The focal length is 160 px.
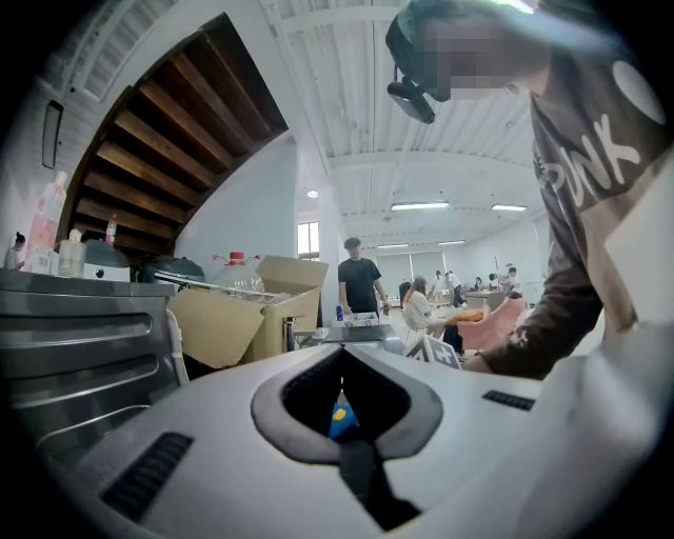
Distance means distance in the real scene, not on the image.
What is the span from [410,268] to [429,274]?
60.0 centimetres

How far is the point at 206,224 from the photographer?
141.5 cm

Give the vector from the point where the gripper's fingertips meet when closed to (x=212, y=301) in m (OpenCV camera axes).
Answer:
(-0.487, 0.078, 0.395)

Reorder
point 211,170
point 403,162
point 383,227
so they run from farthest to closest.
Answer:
point 383,227, point 403,162, point 211,170

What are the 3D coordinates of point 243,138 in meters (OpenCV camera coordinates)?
(-0.938, -1.277, 1.180)

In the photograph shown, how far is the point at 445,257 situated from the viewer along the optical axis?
441.7cm

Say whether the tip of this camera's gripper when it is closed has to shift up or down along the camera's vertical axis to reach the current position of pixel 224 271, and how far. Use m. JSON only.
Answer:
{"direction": "up", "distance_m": 0.036}

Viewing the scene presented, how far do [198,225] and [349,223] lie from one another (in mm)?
3086

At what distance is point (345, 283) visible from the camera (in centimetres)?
207.4

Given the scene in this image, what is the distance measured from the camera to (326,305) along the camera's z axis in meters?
2.134

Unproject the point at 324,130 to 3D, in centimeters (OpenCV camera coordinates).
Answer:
(-16.0, -160.9, 152.1)

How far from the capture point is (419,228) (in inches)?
158.07

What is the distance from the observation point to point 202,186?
130.1cm

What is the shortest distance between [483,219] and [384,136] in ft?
12.771

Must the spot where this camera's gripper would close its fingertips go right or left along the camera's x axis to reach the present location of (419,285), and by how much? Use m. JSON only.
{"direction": "right", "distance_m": 1.176}

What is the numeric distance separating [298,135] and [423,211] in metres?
3.147

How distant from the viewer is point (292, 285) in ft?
3.575

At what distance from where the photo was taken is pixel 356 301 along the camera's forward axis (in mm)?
2009

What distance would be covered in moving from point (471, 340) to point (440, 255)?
352.3cm

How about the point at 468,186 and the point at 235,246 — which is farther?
the point at 468,186

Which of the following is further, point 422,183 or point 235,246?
point 422,183

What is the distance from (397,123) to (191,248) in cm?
278.5

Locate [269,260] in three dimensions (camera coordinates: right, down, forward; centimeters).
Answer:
(-57.5, -5.4, 125.4)

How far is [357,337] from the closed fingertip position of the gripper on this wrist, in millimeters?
812

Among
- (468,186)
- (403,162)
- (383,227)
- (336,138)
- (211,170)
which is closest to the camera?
(211,170)

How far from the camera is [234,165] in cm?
134.4
